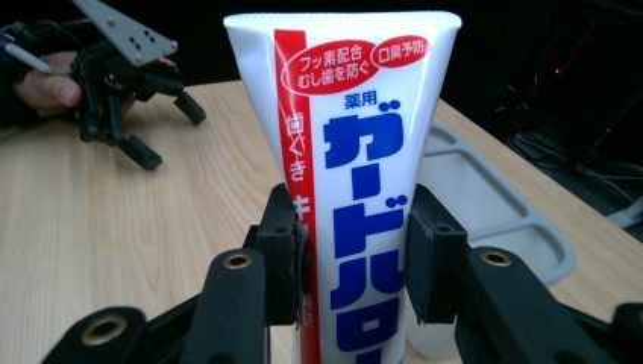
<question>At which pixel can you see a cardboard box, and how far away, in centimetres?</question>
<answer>I don't see the cardboard box anywhere in the frame.</answer>
<question>Find the white toothpaste tube. Give the pixel, then the depth in centimetres.</question>
<answer>(357,173), 7.9 centimetres</answer>
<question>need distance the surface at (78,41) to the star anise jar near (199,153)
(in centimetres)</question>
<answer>I'd need a view that shows the star anise jar, and this one doesn't.</answer>
